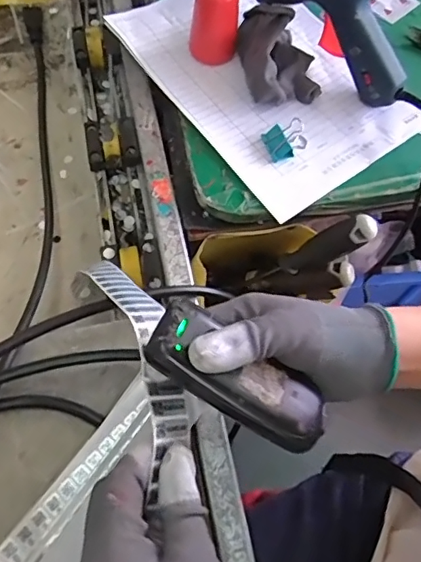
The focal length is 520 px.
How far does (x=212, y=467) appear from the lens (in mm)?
392

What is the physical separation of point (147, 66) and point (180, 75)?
0.034 m

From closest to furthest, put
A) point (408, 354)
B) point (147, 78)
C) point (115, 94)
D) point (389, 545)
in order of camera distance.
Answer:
point (408, 354)
point (389, 545)
point (147, 78)
point (115, 94)

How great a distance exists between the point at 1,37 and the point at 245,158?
0.404m

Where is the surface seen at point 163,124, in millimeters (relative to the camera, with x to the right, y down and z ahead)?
(-48, -161, 516)

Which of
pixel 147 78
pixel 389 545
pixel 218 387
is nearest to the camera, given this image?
pixel 218 387

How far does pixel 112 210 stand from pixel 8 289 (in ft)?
0.418

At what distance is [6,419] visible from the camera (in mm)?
396

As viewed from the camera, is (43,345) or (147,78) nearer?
(43,345)

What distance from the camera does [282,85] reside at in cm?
49.1

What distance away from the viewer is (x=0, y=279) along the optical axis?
0.521m

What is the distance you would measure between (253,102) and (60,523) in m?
0.390

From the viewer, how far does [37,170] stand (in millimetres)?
569

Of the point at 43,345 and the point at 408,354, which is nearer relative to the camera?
the point at 408,354

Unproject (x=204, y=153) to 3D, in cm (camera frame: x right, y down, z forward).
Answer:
(-0.6, -12.0, 47.5)

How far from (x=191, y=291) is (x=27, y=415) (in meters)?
0.153

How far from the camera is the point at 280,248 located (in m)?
0.581

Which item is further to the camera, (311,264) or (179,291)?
(311,264)

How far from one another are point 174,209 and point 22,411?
20.4cm

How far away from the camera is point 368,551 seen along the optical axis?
1.589ft

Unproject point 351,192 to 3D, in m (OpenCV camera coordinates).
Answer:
(0.130, -0.082, 0.470)

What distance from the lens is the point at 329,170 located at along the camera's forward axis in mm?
482

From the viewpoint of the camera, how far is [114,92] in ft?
1.911
